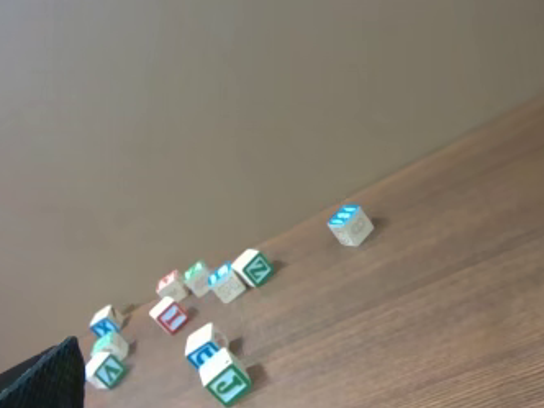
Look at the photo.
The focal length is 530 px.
From the camera's viewpoint, on which side of the cube located at (223,376) is the pale block located at (351,226) not located: left or right?
left
If the cube located at (223,376) stays put and the pale block located at (351,226) is nudged sideways toward it, is the pale block located at (351,226) nudged left or right?
left
Scanning the photo from top to bottom, which of the cube located at (223,376) or the pale block located at (351,226) would you reach first?
the pale block
